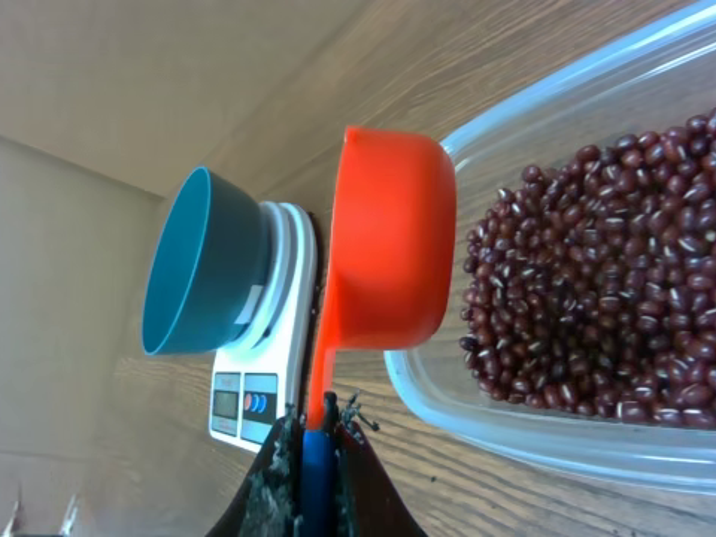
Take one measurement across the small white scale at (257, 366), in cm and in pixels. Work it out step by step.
Physical size ≈ 21.0 cm
Opposite edges: (243, 446), (289, 204)
Size in pixels = √((289 - 243)² + (446 - 204)²) = 246 px
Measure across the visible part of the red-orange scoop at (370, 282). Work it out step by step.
Physical size ≈ 2.9 cm
Opposite edges: (327, 276), (448, 293)
Size in pixels = √((448 - 327)² + (293 - 276)²) = 122 px
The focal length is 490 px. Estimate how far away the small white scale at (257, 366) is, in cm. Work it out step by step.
Distance = focal length × physical size / size in pixels = 490 × 21.0 / 246 = 41.8 cm
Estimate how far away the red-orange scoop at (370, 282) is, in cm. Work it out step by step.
Distance = focal length × physical size / size in pixels = 490 × 2.9 / 122 = 11.6 cm
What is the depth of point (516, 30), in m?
0.29
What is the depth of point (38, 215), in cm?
103.2
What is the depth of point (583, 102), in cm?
15.5
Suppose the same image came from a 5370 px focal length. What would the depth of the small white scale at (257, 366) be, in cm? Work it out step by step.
Distance = focal length × physical size / size in pixels = 5370 × 21.0 / 246 = 458.4 cm
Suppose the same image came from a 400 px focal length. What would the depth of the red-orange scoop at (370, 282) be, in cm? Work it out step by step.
Distance = focal length × physical size / size in pixels = 400 × 2.9 / 122 = 9.5 cm
